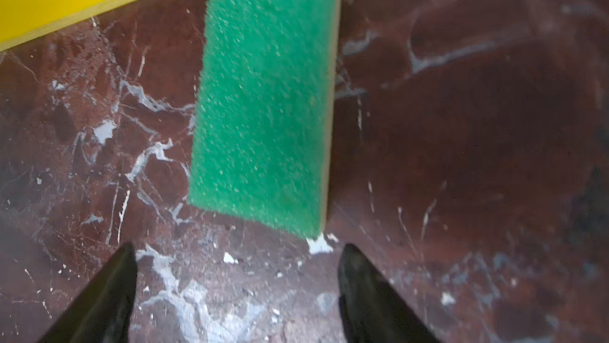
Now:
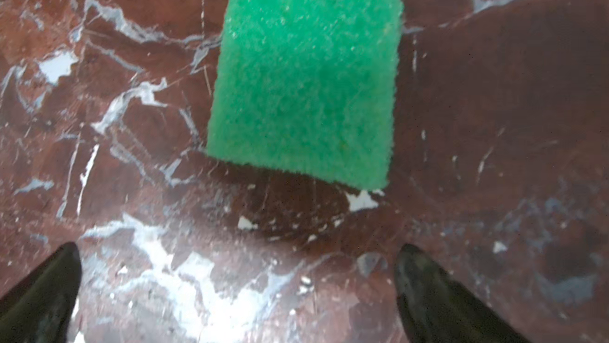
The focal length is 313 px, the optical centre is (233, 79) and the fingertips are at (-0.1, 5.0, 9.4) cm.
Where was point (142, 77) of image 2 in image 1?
[156, 138]
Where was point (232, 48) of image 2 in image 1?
[203, 119]
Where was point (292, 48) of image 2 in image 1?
[244, 118]
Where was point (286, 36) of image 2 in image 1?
[240, 109]
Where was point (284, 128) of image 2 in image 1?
[239, 184]
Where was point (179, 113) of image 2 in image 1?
[180, 166]
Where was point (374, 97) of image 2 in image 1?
[306, 157]
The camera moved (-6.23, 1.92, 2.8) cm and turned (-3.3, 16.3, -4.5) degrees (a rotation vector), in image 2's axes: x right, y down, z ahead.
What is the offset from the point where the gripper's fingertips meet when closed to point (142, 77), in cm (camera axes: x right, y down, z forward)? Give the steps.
Same point in image 1: (156, 138)
Lens distortion: small
Corrected for the turn = (156, 138) rotated by (3.3, -16.3, 4.5) degrees = (48, 115)
Shift in x = 48 − 142 = -94 px
Pixels from centre = 48 − 233 = -185 px
Depth = (focal length × move right − pixels from centre × move ahead) / shift = (313 × (-6.23) − (-185) × 2.8) / (-94) = (-1949.99 − (-518)) / (-94) = -1431.99 / (-94) = 15.2 cm
Right of the camera = (x − centre x) × depth / focal length = (142 − 233) × 15.2 / 313 = -4.4 cm
Down from the camera = (y − centre y) × depth / focal length = (77 − 79) × 15.2 / 313 = -0.1 cm
From the fingertips = (right, down, depth) − fingertips = (-4.4, -0.1, 15.2) − (-0.1, 5.0, 9.4) = (-4.3, -5.1, 5.8) cm
Would closing now pinch that exact spot? no
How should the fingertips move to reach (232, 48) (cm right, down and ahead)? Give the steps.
Same point in image 1: (203, 119)
Lens distortion: small
Corrected for the turn = (203, 119) rotated by (3.3, -16.3, 4.5) degrees = (106, 97)
Shift in x = 106 − 232 = -126 px
Pixels from centre = 106 − 233 = -127 px
Depth = (focal length × move right − pixels from centre × move ahead) / shift = (313 × (-6.23) − (-127) × 2.8) / (-126) = (-1949.99 − (-355.6)) / (-126) = -1594.39 / (-126) = 12.7 cm
Right of the camera = (x − centre x) × depth / focal length = (232 − 233) × 12.7 / 313 = 0.0 cm
Down from the camera = (y − centre y) × depth / focal length = (48 − 79) × 12.7 / 313 = -1.3 cm
From the fingertips = (right, down, depth) − fingertips = (0.0, -1.3, 12.7) − (-0.1, 5.0, 9.4) = (0.1, -6.3, 3.3) cm
Would closing now pinch that exact spot? no
